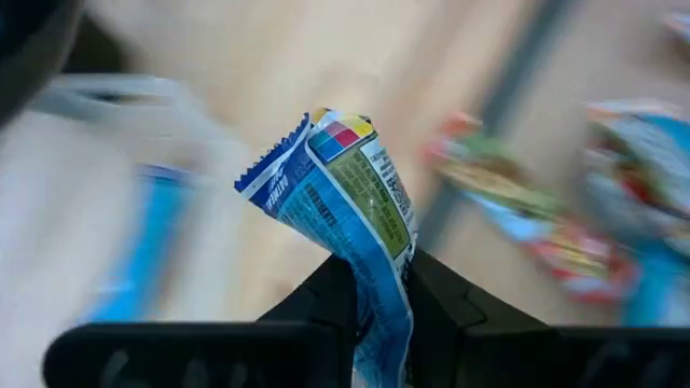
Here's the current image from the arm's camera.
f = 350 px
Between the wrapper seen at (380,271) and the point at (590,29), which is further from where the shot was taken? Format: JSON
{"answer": "point at (590,29)"}

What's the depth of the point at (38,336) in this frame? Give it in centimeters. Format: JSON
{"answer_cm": 28}

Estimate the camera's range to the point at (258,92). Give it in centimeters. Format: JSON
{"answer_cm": 28}

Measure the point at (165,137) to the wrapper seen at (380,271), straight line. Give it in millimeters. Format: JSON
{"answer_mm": 266}

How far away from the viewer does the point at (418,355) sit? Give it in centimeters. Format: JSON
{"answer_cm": 8}

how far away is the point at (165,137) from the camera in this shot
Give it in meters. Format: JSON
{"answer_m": 0.29}

